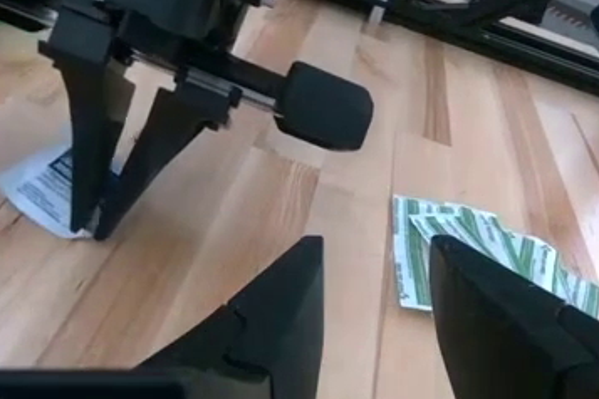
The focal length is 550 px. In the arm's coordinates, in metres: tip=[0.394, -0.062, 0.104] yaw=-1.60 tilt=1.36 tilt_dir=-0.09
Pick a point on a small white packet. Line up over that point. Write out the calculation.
Small white packet: pixel (42, 186)
Where the gripper would land: below the picture
Error right in the picture ≈ -0.121 m
Error up in the picture ≈ 0.124 m
Picture right, in the arm's axes = (cos(yaw), sin(yaw)) = (cos(-1.60), sin(-1.60)) = (-0.029, -1.000)
Picture up, in the arm's axes = (-sin(yaw), cos(yaw)) = (1.000, -0.029)
Move = error right · picture right + error up · picture up = -0.121 · (-0.029, -1.000) + 0.124 · (1.000, -0.029) = (0.128, 0.117) m
Target = tip + move = (0.394, -0.062) + (0.128, 0.117) = (0.522, 0.055) m
Length of the move = √(0.128² + 0.117²) = 0.173 m
Lined up to begin with (within 0.02 m)? 0.173 ≥ 0.02, so no
